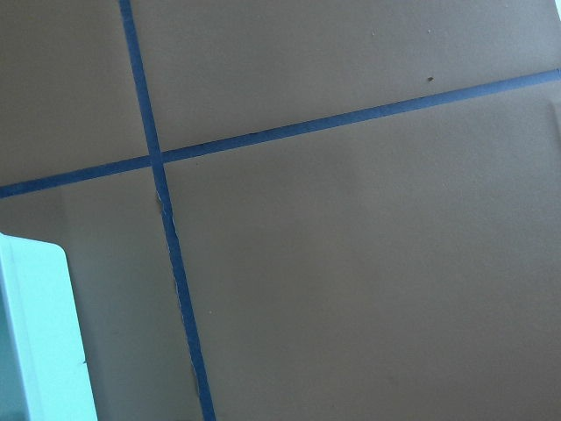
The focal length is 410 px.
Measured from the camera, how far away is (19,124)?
351 millimetres

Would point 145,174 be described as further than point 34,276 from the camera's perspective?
Yes

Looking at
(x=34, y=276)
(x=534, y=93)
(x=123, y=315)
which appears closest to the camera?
(x=34, y=276)

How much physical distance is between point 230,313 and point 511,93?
1.067ft

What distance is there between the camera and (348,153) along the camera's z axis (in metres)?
0.363

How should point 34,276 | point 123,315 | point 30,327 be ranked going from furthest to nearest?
point 123,315
point 34,276
point 30,327

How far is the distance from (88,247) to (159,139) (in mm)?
110

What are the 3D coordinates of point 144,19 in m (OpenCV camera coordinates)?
(-0.123, -0.170, 0.364)

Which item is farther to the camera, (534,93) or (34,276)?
(534,93)

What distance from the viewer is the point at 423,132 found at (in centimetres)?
36.8

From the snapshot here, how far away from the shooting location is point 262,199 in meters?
0.356

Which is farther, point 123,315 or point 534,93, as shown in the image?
point 534,93

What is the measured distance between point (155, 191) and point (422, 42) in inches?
10.94

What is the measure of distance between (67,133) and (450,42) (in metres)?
0.357

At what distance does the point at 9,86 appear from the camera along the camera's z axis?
353 mm

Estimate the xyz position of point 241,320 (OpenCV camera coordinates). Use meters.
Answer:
(-0.034, 0.095, 0.347)

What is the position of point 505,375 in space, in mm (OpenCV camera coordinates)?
(196, 146, 354)

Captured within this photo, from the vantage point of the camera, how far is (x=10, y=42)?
356 mm

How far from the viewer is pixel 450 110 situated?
0.371 metres

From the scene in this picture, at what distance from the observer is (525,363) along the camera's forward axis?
0.356 metres

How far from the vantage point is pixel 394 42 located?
0.374 m

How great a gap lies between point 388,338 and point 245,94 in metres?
0.249

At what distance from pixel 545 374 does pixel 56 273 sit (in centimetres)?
42.1
